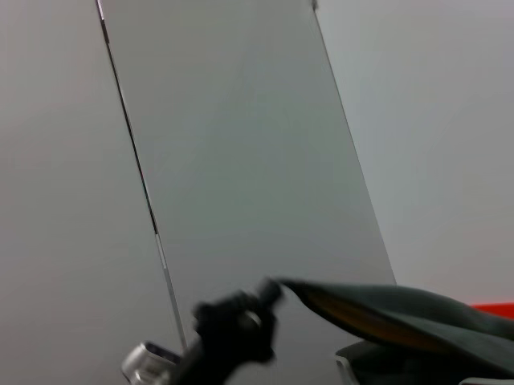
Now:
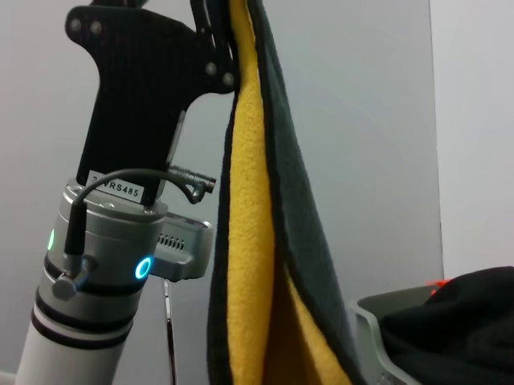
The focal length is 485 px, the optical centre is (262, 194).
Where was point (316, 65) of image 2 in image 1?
[274, 180]
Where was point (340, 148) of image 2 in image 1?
[305, 237]
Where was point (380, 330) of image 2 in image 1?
[351, 368]
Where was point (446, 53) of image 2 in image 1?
[368, 154]
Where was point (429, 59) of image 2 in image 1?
[357, 160]
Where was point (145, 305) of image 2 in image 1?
out of view
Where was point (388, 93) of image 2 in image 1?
[332, 190]
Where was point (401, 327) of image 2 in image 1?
[363, 359]
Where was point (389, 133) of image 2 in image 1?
[339, 219]
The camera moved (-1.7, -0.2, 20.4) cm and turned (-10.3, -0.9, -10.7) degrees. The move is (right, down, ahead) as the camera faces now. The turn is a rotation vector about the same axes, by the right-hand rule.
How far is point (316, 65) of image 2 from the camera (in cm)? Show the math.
Same point in image 1: (274, 180)
Lens distortion: small
Without the rotation = (274, 180) rotated by (10.3, 0.9, 10.7) degrees = (293, 95)
Shift in y = 95 - 65 = 30 px
Pixels from centre = 95 - 194 = -99 px
Depth = (focal length * move down - pixels from centre * move ahead) / shift = (485 * (-0.2) - (-99) * 20.4) / 30 = (-97 - (-2019.6)) / 30 = 1922.6 / 30 = 64.1 cm
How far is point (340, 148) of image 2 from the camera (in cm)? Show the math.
Same point in image 1: (305, 237)
Lens distortion: small
Without the rotation = (305, 237) rotated by (10.3, 0.9, 10.7) degrees = (312, 158)
Shift in x = 312 - 340 = -28 px
Pixels from centre = 312 - 262 = 50 px
Depth = (focal length * move right - pixels from centre * move ahead) / shift = (485 * (-1.7) - 50 * 20.4) / (-28) = (-824.5 - 1020) / (-28) = -1844.5 / (-28) = 65.9 cm
